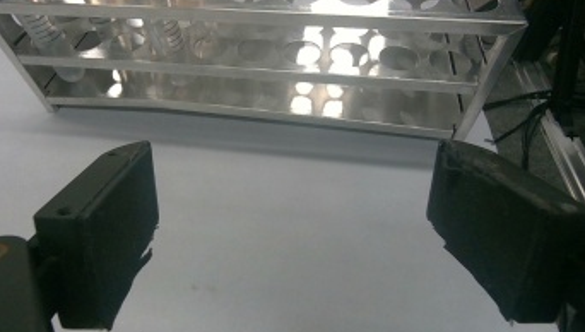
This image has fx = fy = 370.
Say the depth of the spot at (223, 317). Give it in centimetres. From the lens, the spot at (223, 317) is about 14.8 centimetres away.
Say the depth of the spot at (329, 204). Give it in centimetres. From the lens, the spot at (329, 204) is about 18.1 centimetres away.
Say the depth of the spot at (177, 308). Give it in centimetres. From the lens, the spot at (177, 308) is about 15.0 centimetres away.
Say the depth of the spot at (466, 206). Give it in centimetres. From the lens, the spot at (466, 206) is about 8.9 centimetres away.
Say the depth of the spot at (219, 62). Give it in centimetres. From the lens, the spot at (219, 62) is about 17.8 centimetres away.
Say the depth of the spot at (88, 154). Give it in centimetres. From the lens, the spot at (88, 154) is about 20.0 centimetres away.
